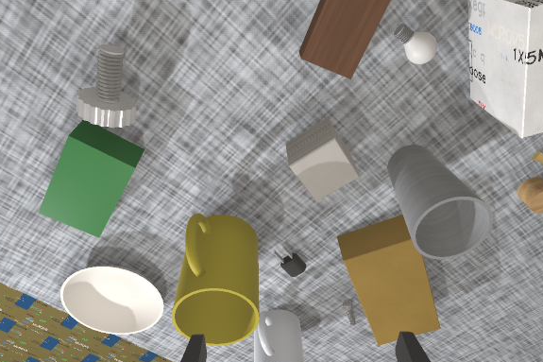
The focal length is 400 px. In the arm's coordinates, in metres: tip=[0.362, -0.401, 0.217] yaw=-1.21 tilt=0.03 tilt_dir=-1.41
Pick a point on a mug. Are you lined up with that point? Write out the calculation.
Mug: pixel (218, 271)
Where the gripper would land: (271, 76)
Gap right in the picture ≈ -0.054 m
Gap up in the picture ≈ -0.155 m
Picture right, in the arm's axes = (cos(yaw), sin(yaw)) = (cos(-1.21), sin(-1.21)) = (0.353, -0.936)
Picture up, in the arm's axes = (-sin(yaw), cos(yaw)) = (0.936, 0.353)
Move = gap right × picture right + gap up × picture up = -0.054 × (0.353, -0.936) + (-0.155) × (0.936, 0.353) = (-0.164, -0.004) m
New position = tip + move = (0.362, -0.401) + (-0.164, -0.004) = (0.198, -0.405) m
Distance to move = √((-0.164)² + (-0.004)²) = 0.164 m
Lined up (within 0.02 m)? 0.164 ≥ 0.02, so no
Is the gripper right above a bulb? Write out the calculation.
Bulb: pixel (416, 43)
Where the gripper would land: (271, 76)
Gap right in the picture ≈ 0.121 m
Gap up in the picture ≈ 0.032 m
Picture right, in the arm's axes = (cos(yaw), sin(yaw)) = (cos(-1.21), sin(-1.21)) = (0.353, -0.936)
Picture up, in the arm's axes = (-sin(yaw), cos(yaw)) = (0.936, 0.353)
Move = gap right × picture right + gap up × picture up = 0.121 × (0.353, -0.936) + 0.032 × (0.936, 0.353) = (0.073, -0.102) m
New position = tip + move = (0.362, -0.401) + (0.073, -0.102) = (0.435, -0.503) m
Distance to move = √(0.073² + (-0.102)²) = 0.125 m
Lined up (within 0.02 m)? 0.125 ≥ 0.02, so no
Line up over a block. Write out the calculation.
Block: pixel (321, 160)
Where the gripper would land: (271, 76)
Gap right in the picture ≈ 0.043 m
Gap up in the picture ≈ -0.061 m
Picture right, in the arm's axes = (cos(yaw), sin(yaw)) = (cos(-1.21), sin(-1.21)) = (0.353, -0.936)
Picture up, in the arm's axes = (-sin(yaw), cos(yaw)) = (0.936, 0.353)
Move = gap right × picture right + gap up × picture up = 0.043 × (0.353, -0.936) + (-0.061) × (0.936, 0.353) = (-0.042, -0.062) m
New position = tip + move = (0.362, -0.401) + (-0.042, -0.062) = (0.320, -0.463) m
Distance to move = √((-0.042)² + (-0.062)²) = 0.075 m
Lined up before moving (within 0.02 m)? 0.075 ≥ 0.02, so no
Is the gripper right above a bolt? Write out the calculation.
Bolt: pixel (107, 94)
Where the gripper would land: (271, 76)
Gap right in the picture ≈ -0.140 m
Gap up in the picture ≈ -0.003 m
Picture right, in the arm's axes = (cos(yaw), sin(yaw)) = (cos(-1.21), sin(-1.21)) = (0.353, -0.936)
Picture up, in the arm's axes = (-sin(yaw), cos(yaw)) = (0.936, 0.353)
Move = gap right × picture right + gap up × picture up = -0.140 × (0.353, -0.936) + (-0.003) × (0.936, 0.353) = (-0.052, 0.130) m
New position = tip + move = (0.362, -0.401) + (-0.052, 0.130) = (0.310, -0.271) m
Distance to move = √((-0.052)² + 0.130²) = 0.140 m
Lined up (within 0.02 m)? 0.140 ≥ 0.02, so no
